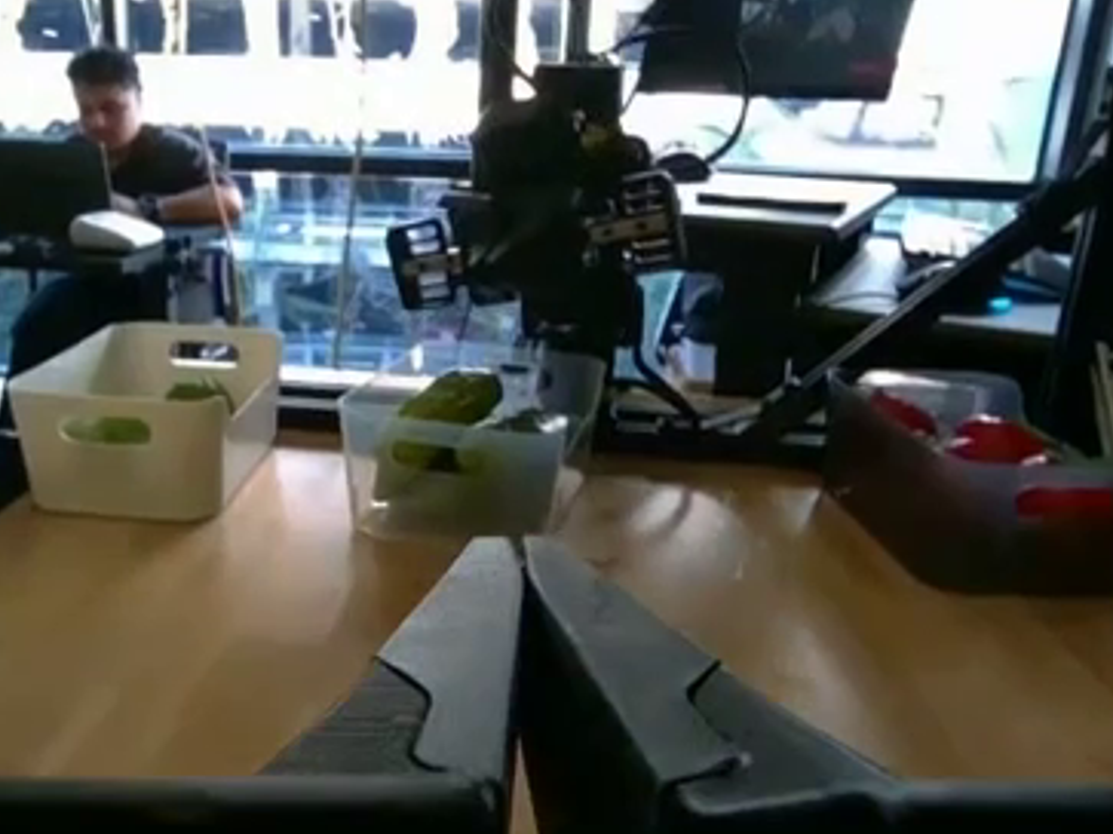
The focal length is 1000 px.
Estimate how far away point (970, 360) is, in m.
0.927
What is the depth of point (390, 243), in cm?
63.5
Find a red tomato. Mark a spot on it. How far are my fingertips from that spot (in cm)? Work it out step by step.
Where the fingertips would meet: pixel (523, 580), depth ≈ 11.0 cm
Red tomato: pixel (991, 439), depth ≈ 62.6 cm
Ahead = object depth − fingertip depth = 62.6 − 11.0 = 51.6 cm
Right of the fingertips ≈ 34.5 cm
Down from the fingertips ≈ 0.2 cm
Distance = √(ahead² + right² + down²) = √(51.6² + 34.5² + 0.2²) = 62.1 cm
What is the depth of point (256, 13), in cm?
312.1
